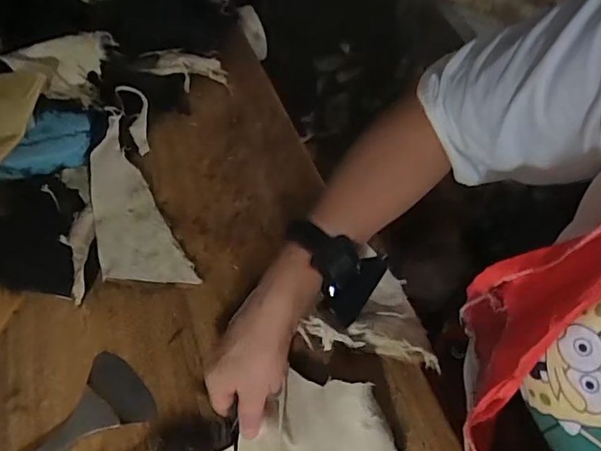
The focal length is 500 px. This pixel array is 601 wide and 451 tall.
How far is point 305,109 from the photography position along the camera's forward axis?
1.792 m

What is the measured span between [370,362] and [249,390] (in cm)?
13.2

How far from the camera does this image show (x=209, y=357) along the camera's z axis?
494mm

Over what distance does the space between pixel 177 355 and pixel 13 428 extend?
6.54 inches

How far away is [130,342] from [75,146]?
0.263 m

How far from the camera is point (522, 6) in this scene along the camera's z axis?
3.891ft

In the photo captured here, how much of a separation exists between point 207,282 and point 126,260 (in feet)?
0.324

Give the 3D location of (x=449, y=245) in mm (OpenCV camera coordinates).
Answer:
(470, 62, 1596)

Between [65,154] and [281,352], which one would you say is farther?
[65,154]

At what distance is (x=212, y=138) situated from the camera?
651 mm

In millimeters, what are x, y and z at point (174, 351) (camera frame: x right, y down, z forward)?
(-128, 128, 503)

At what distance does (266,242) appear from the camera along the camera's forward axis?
56.3 centimetres

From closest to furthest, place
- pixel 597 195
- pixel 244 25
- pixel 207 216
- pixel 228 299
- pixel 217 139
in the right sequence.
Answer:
pixel 597 195 → pixel 228 299 → pixel 207 216 → pixel 217 139 → pixel 244 25

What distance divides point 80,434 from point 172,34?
525 mm

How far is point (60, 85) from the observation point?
2.140ft

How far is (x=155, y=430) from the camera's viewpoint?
0.447 m

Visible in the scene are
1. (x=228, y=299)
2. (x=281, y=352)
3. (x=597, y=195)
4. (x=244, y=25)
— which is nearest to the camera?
(x=597, y=195)

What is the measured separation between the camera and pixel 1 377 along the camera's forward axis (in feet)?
1.633

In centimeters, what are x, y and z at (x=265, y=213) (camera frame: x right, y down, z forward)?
(-4.1, -1.4, 58.7)

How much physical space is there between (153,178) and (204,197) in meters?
0.076

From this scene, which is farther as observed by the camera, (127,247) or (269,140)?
(269,140)

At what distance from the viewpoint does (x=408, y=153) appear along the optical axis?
1.399 ft

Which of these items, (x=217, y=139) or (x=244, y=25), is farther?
(x=244, y=25)
